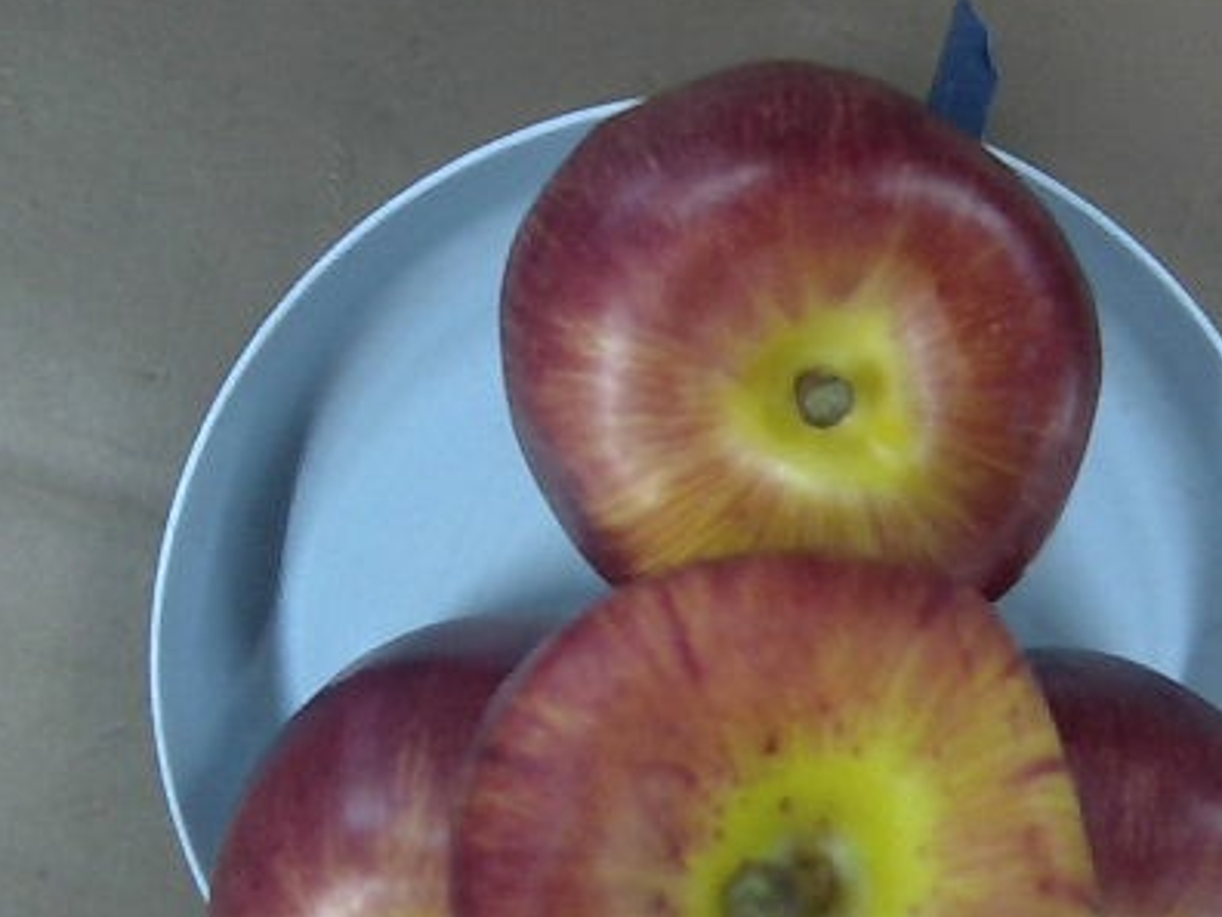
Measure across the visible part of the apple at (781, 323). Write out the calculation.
Actual span ~ 7.2 cm
Opposite edges: (500, 312), (1095, 336)
Apparent span = sqrt((1095 - 500)**2 + (336 - 312)**2) = 595 px
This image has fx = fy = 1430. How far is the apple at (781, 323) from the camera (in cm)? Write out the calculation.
Depth = focal length * actual span / apparent span = 1430 * 7.2 / 595 = 17.3 cm
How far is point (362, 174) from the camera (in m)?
0.231
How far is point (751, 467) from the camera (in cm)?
16.5
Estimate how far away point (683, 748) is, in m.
0.123
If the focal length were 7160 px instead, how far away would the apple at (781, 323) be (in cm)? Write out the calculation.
Depth = focal length * actual span / apparent span = 7160 * 7.2 / 595 = 86.6 cm
